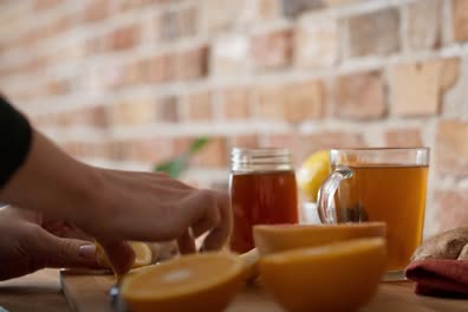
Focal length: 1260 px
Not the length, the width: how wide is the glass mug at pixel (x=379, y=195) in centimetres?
9.4

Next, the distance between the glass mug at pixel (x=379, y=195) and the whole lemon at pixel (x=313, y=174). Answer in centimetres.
16.8

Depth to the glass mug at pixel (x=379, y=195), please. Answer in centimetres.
106.5

